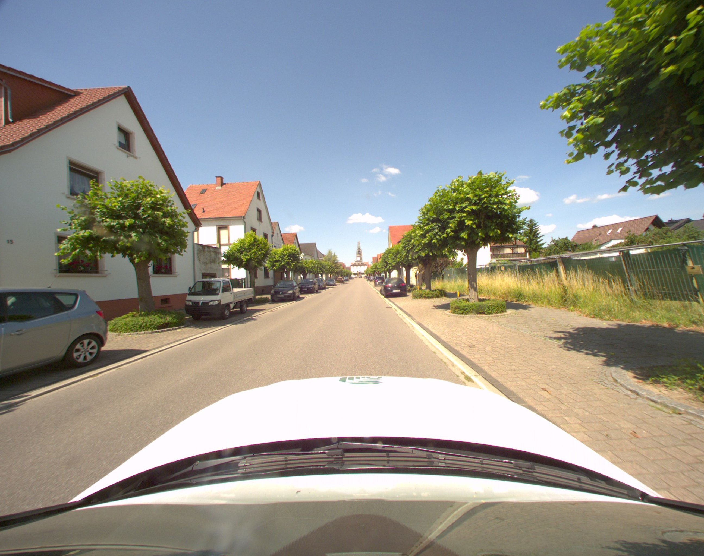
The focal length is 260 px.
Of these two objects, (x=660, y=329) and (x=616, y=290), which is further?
(x=616, y=290)

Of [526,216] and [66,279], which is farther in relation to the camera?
[66,279]

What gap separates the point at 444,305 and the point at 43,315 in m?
12.6

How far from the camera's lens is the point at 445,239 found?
32.3 feet

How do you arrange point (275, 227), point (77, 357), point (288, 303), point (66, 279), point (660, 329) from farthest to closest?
1. point (275, 227)
2. point (288, 303)
3. point (66, 279)
4. point (660, 329)
5. point (77, 357)

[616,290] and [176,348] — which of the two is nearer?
[176,348]

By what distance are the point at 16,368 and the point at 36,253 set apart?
7.08 m

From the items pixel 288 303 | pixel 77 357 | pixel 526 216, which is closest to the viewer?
pixel 77 357

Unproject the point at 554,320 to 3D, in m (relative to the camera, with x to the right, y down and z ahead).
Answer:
(5.58, 1.24, 7.45)

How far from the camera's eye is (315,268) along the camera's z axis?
113 ft

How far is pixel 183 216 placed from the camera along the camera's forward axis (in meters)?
9.67

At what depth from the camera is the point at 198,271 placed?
681 inches

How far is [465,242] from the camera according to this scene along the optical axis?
9521 mm

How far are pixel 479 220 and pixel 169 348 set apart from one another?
32.4 ft

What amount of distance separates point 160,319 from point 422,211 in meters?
9.86

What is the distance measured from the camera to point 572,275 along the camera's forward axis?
9.42m

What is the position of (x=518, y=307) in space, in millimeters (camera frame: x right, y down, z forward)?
(6350, 1194, 10326)

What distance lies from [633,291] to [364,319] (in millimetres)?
8300

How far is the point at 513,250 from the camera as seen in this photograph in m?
55.1

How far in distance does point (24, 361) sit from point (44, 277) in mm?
6879

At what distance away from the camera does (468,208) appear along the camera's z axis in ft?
27.3

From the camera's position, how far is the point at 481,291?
15861 millimetres

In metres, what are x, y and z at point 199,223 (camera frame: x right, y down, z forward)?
(-10.13, -3.38, 16.96)
